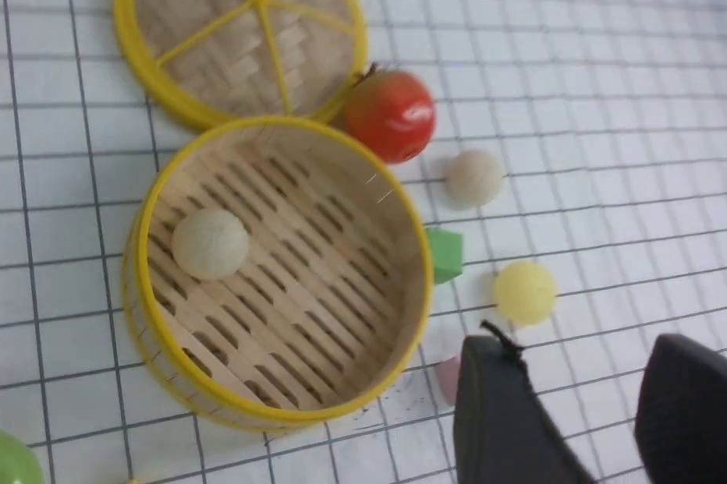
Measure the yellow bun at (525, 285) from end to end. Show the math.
Real size ≈ 5.2 cm
Endpoints: (525, 260), (525, 325)
Size in the image = 325 - 260 = 65 px
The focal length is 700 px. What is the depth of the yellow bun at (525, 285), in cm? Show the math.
Distance from the camera = focal length · real size / size in the image = 700 · 5.2 / 65 = 56.0 cm
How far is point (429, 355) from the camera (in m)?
0.568
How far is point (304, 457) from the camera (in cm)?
50.6
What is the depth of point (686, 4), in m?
0.823
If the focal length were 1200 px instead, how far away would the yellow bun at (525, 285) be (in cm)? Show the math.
Distance from the camera = focal length · real size / size in the image = 1200 · 5.2 / 65 = 96.0 cm
